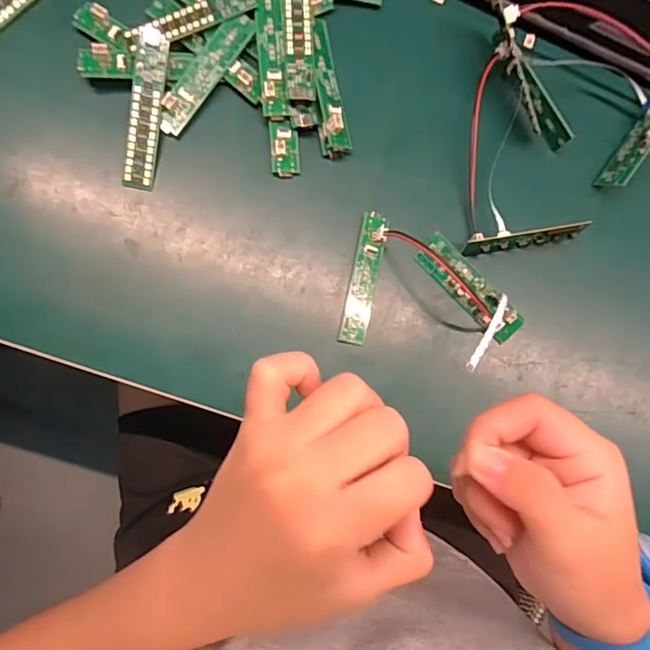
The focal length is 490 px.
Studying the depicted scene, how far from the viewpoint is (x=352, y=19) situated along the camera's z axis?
35.9 cm

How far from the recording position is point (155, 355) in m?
0.310

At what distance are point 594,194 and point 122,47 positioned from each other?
31.7cm

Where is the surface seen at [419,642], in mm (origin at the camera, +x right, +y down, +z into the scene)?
(50, 167, 231)

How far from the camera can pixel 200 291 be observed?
1.056 feet

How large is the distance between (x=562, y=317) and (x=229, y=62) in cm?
27.2

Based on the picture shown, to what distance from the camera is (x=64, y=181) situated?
12.94 inches

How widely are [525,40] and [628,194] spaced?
0.410ft

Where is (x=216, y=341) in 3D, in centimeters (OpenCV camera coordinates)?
(-6.9, 1.4, 32.0)

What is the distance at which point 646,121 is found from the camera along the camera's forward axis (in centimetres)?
35.7

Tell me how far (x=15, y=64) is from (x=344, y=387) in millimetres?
311

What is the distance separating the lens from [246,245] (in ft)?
1.086

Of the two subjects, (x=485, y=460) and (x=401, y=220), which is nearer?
(x=485, y=460)

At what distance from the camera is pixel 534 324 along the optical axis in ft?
1.110

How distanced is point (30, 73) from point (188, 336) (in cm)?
18.7

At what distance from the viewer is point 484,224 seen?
1.097ft

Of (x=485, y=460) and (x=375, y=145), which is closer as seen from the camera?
(x=485, y=460)

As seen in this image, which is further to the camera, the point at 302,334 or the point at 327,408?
the point at 302,334

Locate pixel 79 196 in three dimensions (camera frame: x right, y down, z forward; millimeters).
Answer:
(-150, -74, 326)

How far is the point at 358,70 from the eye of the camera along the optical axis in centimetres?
35.5

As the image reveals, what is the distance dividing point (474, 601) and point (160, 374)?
24.1 cm
